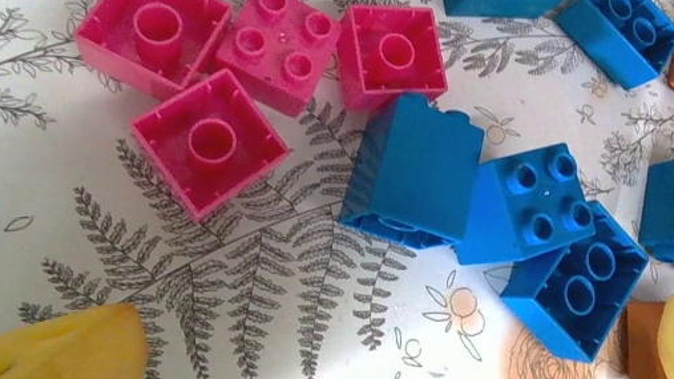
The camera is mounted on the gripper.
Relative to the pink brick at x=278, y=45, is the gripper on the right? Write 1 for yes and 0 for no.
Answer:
1
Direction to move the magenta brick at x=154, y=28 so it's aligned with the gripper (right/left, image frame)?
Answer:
right
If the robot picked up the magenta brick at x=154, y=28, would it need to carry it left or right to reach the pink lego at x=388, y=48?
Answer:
right
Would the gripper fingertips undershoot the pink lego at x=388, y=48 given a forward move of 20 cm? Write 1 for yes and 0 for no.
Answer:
0
